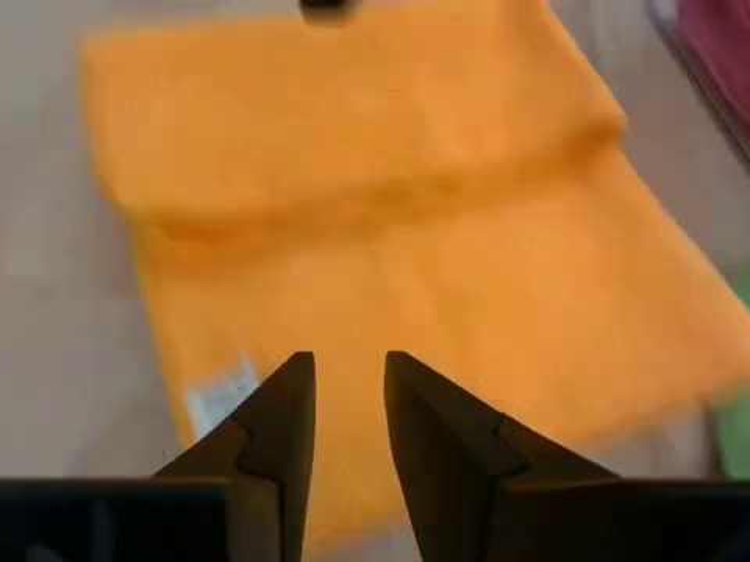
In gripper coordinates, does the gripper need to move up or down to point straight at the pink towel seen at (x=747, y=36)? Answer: up
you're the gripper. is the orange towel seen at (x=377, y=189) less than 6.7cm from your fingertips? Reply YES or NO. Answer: NO
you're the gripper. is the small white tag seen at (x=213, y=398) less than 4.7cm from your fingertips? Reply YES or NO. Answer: NO
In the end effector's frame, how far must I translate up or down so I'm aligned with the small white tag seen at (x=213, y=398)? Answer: down 3.2cm
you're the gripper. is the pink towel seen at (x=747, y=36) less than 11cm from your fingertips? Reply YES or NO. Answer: NO
